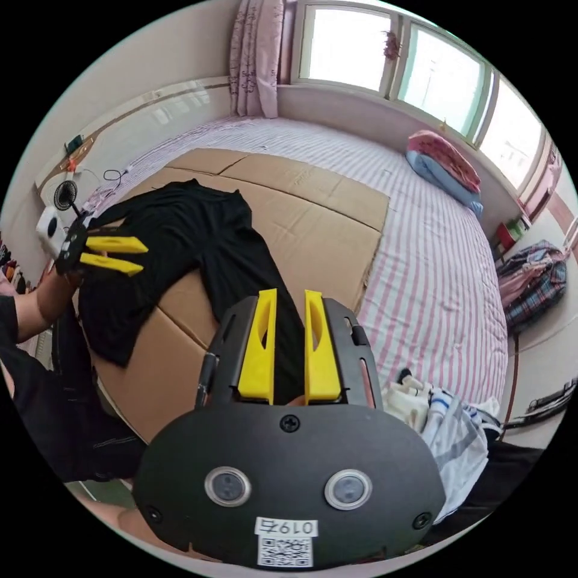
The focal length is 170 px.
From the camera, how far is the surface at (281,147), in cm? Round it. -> roughly 109 cm
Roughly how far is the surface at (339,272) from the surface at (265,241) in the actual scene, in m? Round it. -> roughly 0.28 m
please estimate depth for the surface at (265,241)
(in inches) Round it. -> roughly 23 in
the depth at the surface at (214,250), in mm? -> roughly 540 mm
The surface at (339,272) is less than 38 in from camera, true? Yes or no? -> yes
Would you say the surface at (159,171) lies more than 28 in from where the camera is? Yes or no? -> yes
